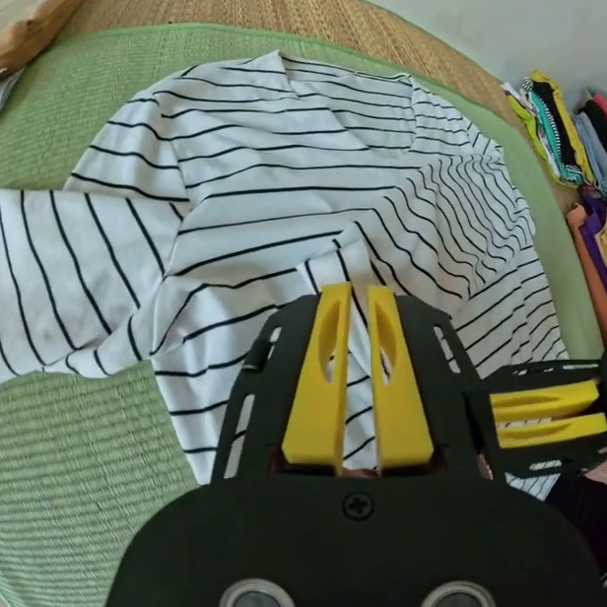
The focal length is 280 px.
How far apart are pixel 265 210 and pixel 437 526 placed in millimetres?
225

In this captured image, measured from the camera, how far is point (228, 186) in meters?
0.214

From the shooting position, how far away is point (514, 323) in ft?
1.049

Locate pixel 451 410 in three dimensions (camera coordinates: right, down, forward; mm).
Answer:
(39, 30, 65)

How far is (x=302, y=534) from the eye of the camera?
44mm

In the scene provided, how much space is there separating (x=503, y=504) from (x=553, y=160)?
1.071 m

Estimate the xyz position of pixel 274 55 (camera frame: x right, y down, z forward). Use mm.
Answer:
(-51, -295, 257)

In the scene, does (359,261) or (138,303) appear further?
(359,261)

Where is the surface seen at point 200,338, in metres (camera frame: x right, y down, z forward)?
(-0.071, 0.024, 0.186)

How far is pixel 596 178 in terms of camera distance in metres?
0.629

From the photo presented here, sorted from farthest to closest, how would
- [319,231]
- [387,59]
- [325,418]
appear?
[387,59] > [319,231] > [325,418]

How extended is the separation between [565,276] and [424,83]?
53.8 cm

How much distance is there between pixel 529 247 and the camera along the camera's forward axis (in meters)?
0.377

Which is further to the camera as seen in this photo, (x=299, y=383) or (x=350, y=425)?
(x=350, y=425)

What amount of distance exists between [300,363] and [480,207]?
41.5 cm

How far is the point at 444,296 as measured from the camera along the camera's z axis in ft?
0.937

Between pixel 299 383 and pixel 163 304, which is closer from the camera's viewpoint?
pixel 299 383

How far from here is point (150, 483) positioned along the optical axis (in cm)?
16.3

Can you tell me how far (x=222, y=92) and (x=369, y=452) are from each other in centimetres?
37.9

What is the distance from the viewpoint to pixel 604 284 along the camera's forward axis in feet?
1.543

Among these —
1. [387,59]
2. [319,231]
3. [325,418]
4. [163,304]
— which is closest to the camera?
[325,418]

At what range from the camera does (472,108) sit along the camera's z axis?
1.492 feet

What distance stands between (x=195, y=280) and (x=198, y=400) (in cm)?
8.2
